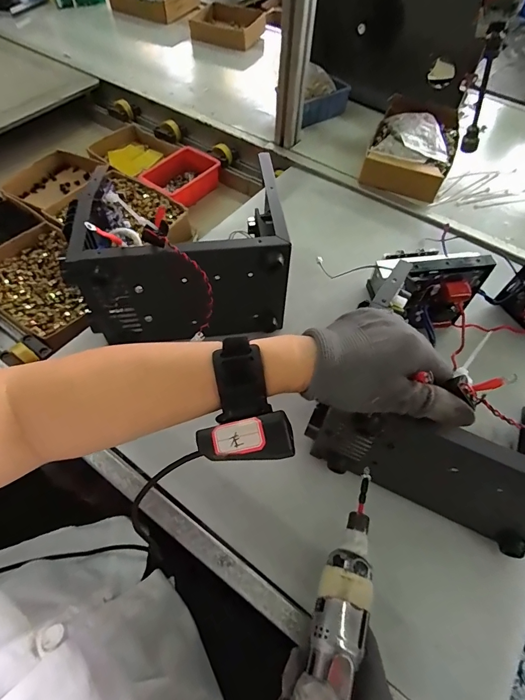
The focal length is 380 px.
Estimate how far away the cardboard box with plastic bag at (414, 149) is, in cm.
71.2
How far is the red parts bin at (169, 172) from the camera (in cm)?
77.3
